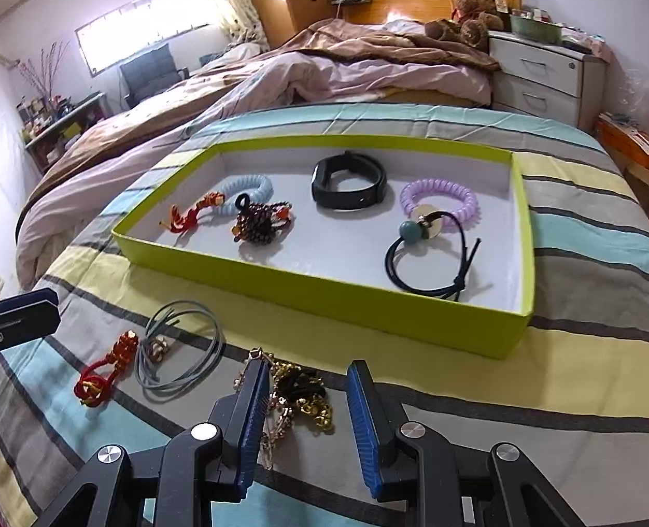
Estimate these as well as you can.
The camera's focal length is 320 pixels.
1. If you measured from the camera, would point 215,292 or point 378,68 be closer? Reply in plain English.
Point 215,292 sits closer.
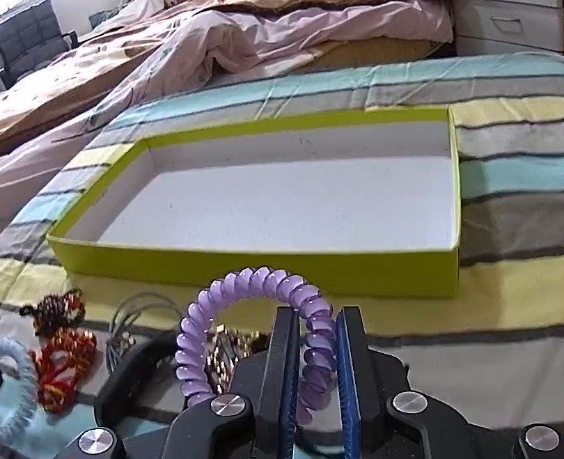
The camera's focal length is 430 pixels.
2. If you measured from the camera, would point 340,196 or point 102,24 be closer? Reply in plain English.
Point 340,196 sits closer.
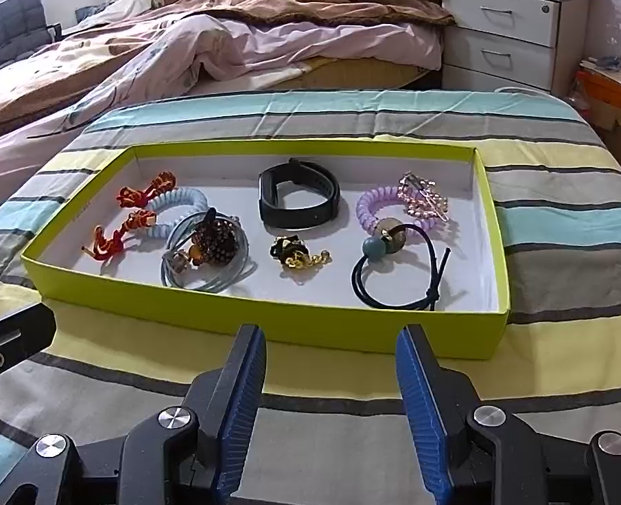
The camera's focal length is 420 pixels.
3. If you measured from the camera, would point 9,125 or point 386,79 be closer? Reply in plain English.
Point 9,125 sits closer.
